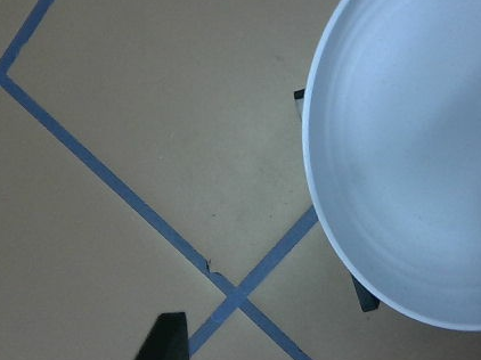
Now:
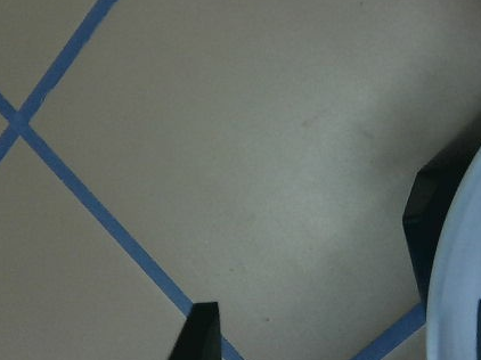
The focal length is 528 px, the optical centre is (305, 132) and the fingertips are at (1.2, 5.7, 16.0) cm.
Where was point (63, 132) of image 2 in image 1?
[36, 79]
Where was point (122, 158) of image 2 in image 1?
[88, 97]
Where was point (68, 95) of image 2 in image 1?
[40, 47]
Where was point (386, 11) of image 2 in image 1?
out of view
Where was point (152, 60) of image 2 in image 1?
[108, 14]
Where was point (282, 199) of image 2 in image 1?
[219, 118]
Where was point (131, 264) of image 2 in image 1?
[100, 183]
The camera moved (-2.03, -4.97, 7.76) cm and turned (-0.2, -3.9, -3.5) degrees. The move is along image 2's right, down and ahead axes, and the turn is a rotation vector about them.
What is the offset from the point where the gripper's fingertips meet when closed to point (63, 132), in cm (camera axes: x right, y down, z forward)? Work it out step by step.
Match in image 1: (36, 79)
Lens distortion: small
Corrected for the turn = (36, 79) rotated by (0.2, 3.9, 3.5) degrees = (83, 64)
Disparity in y = 64 - 132 = -68 px
Pixels from centre = 64 - 132 = -68 px
Depth = (focal length * move down - pixels from centre * move ahead) / disparity = (528 * (-4.97) - (-68) * 7.76) / (-68) = (-2624.16 - (-527.68)) / (-68) = -2096.48 / (-68) = 30.8 cm
Right of the camera = (x - centre x) * depth / focal length = (63 - 305) * 30.8 / 528 = -14.1 cm
Down from the camera = (y - centre y) * depth / focal length = (132 - 132) * 30.8 / 528 = 0.0 cm
From the fingertips = (right, down, depth) - fingertips = (-14.1, 0.0, 30.8) - (1.2, 5.7, 16.0) = (-15.3, -5.7, 14.8) cm
Would closing now pinch that exact spot? no
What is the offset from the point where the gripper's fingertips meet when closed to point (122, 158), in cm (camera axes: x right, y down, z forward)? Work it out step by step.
Match in image 1: (88, 97)
Lens distortion: small
Corrected for the turn = (88, 97) rotated by (0.2, 3.9, 3.5) degrees = (131, 84)
Disparity in y = 84 - 158 = -74 px
Pixels from centre = 84 - 132 = -48 px
Depth = (focal length * move down - pixels from centre * move ahead) / disparity = (528 * (-4.97) - (-48) * 7.76) / (-74) = (-2624.16 - (-372.48)) / (-74) = -2251.68 / (-74) = 30.4 cm
Right of the camera = (x - centre x) * depth / focal length = (122 - 305) * 30.4 / 528 = -10.5 cm
Down from the camera = (y - centre y) * depth / focal length = (158 - 132) * 30.4 / 528 = 1.5 cm
From the fingertips = (right, down, depth) - fingertips = (-10.5, 1.5, 30.4) - (1.2, 5.7, 16.0) = (-11.7, -4.2, 14.4) cm
Would closing now pinch that exact spot? no
